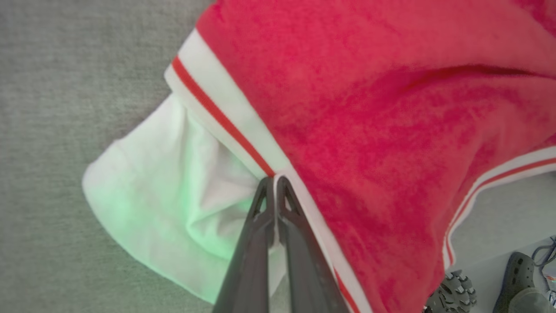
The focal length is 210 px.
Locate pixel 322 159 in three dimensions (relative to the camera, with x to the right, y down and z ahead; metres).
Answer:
(0.022, 0.005, 0.105)

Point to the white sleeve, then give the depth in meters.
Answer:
(169,187), 0.089 meters

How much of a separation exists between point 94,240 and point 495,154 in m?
0.229

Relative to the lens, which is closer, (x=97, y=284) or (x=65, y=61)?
(x=65, y=61)

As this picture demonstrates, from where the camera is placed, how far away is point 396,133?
114 mm

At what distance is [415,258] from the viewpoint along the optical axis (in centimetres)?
12.2

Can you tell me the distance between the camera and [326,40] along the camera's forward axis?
0.312 ft

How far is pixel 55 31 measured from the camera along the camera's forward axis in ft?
0.232

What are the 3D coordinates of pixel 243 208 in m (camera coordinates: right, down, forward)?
(-0.016, 0.027, 0.099)

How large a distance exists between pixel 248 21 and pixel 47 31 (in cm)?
7.3

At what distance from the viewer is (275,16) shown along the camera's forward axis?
85mm

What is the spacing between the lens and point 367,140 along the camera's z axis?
11.1 centimetres

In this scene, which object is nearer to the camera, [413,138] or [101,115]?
[101,115]

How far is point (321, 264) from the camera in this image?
60mm

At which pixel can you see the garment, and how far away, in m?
(382, 130), 0.113 m

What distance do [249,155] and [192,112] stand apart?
0.029 m

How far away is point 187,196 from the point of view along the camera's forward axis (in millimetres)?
93
